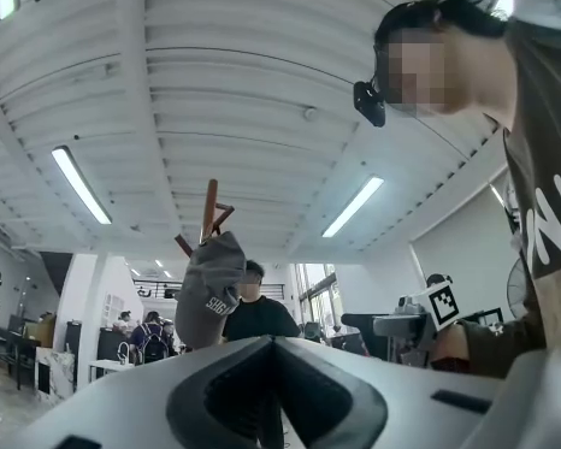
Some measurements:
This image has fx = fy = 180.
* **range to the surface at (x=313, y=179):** 224 cm
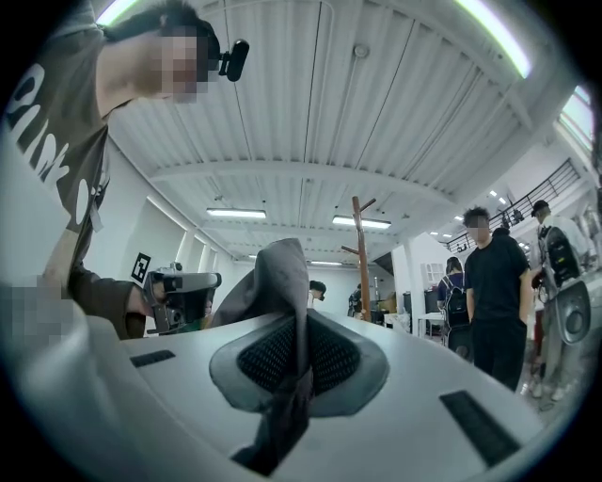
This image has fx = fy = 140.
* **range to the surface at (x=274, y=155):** 173 cm
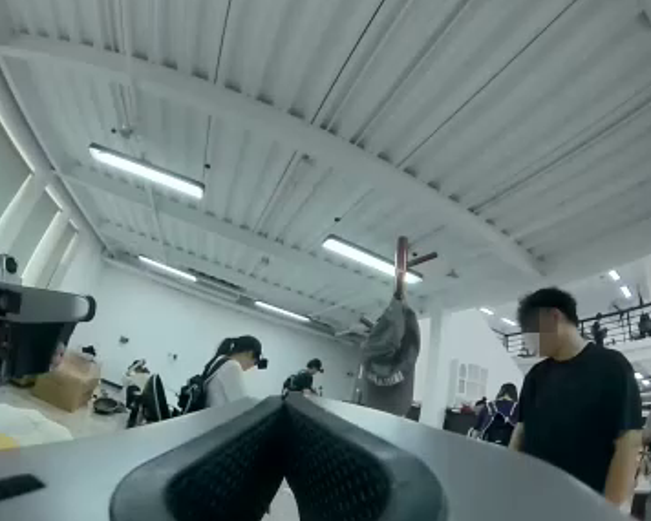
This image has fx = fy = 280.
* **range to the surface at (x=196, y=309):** 460 cm
